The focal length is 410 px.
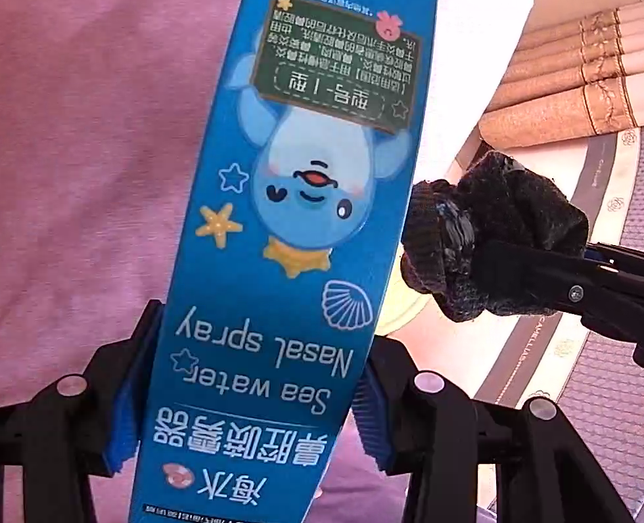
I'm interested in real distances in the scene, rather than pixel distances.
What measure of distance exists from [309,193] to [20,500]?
19.7cm

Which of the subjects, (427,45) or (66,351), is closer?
(427,45)

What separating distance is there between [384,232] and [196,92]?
0.113m

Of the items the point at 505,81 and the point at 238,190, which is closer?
the point at 238,190

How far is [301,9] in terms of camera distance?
0.248 feet

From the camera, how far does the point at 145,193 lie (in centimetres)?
14.8

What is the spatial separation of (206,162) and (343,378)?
0.056 m

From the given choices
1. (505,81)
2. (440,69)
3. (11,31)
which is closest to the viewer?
(11,31)

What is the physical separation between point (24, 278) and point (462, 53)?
0.284m

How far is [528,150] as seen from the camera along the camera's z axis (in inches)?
35.83

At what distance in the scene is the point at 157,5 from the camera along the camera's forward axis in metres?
0.137

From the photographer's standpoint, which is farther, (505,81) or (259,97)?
(505,81)

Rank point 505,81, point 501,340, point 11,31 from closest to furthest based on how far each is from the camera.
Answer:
point 11,31 → point 501,340 → point 505,81

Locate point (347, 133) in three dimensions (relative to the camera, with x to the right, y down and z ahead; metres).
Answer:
(0.006, -0.027, 0.082)

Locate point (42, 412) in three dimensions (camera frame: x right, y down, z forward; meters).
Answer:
(-0.050, 0.030, 0.058)

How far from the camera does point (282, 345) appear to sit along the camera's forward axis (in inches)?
3.40

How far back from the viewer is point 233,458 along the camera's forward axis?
8.8cm

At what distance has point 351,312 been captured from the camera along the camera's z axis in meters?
0.088

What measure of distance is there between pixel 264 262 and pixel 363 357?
0.104 ft

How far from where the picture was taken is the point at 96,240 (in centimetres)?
14.0

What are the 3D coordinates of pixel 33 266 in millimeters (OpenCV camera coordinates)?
(-111, 5, 128)

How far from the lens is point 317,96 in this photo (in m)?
0.080

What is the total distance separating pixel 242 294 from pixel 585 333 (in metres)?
0.654
